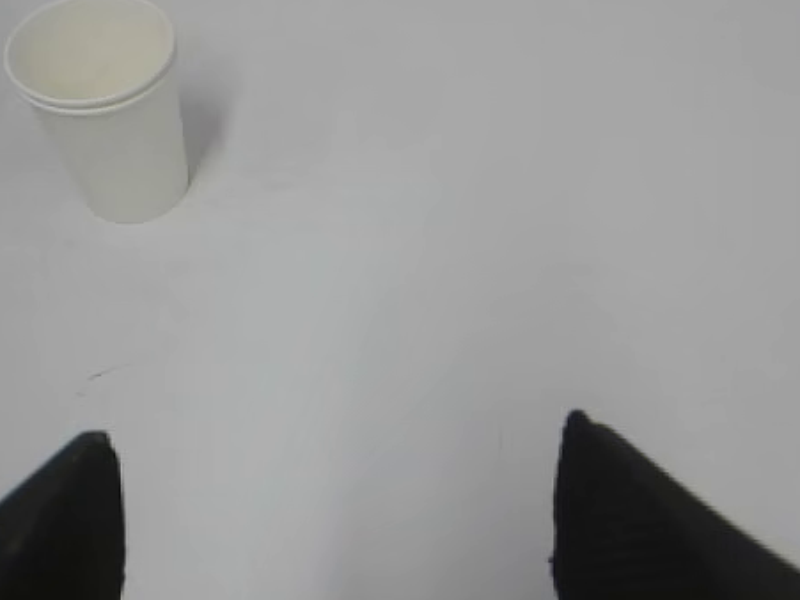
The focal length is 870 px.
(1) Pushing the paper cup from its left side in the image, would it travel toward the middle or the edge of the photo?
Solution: the middle
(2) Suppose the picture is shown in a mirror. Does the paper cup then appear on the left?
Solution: no
